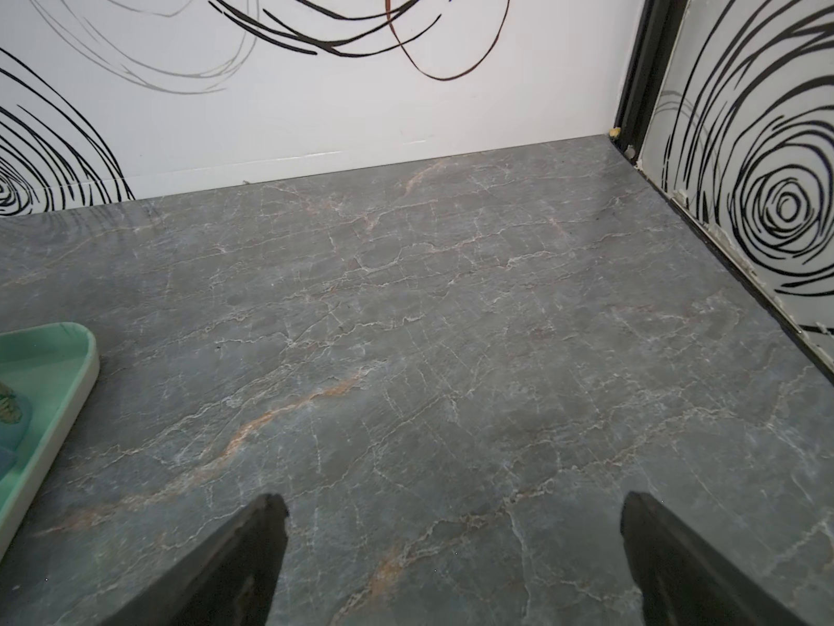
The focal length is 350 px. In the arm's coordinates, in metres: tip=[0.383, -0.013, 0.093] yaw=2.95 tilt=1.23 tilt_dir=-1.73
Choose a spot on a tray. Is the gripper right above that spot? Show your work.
Tray: pixel (43, 359)
Going straight down, the gripper lands at: (466, 571)
Offset right in the picture ~ -0.298 m
Offset up in the picture ~ 0.123 m
Picture right, in the arm's axes = (cos(yaw), sin(yaw)) = (cos(2.95), sin(2.95)) = (-0.982, 0.190)
Picture up, in the arm's axes = (-sin(yaw), cos(yaw)) = (-0.190, -0.982)
Move = offset right * picture right + offset up * picture up = -0.298 * (-0.982, 0.190) + 0.123 * (-0.190, -0.982) = (0.269, -0.177) m
New position = tip + move = (0.383, -0.013) + (0.269, -0.177) = (0.652, -0.190) m
Length of the move = sqrt(0.269**2 + (-0.177)**2) = 0.322 m
Lined up (within 0.02 m)? 0.322 >= 0.02, so no
